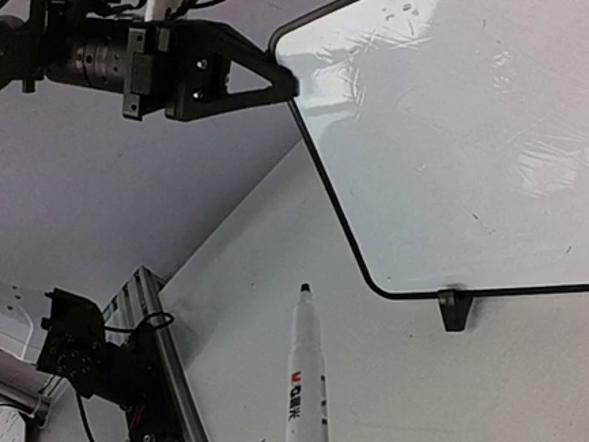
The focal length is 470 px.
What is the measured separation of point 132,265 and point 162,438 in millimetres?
285

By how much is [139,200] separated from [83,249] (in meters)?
0.107

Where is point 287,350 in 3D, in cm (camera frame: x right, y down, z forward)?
(-0.7, 12.0, 42.6)

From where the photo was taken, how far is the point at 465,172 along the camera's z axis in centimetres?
26.3

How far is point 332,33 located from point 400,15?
45 millimetres

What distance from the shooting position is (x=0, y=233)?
1.796 feet

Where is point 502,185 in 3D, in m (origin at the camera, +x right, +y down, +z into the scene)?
(0.120, -0.022, 0.253)

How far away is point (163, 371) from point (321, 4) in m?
0.513

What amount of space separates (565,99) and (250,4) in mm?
462

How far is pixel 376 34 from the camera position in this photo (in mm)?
245

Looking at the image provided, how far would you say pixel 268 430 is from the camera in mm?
381

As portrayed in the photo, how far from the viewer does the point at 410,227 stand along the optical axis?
0.313 meters

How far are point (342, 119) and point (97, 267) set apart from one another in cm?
47.4

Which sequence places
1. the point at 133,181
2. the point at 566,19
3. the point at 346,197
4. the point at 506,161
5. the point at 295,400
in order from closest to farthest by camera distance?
1. the point at 295,400
2. the point at 566,19
3. the point at 506,161
4. the point at 346,197
5. the point at 133,181

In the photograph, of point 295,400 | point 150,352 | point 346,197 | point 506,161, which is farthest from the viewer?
point 150,352

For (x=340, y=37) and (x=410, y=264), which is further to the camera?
(x=410, y=264)

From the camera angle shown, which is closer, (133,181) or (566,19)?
(566,19)

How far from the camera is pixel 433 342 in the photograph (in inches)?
13.13

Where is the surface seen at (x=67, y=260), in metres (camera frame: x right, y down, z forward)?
(-0.319, 0.052, 0.604)

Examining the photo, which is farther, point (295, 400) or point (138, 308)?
point (138, 308)

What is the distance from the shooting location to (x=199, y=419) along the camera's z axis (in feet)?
1.458

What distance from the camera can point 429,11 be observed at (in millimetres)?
221

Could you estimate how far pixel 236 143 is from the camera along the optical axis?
0.637 meters
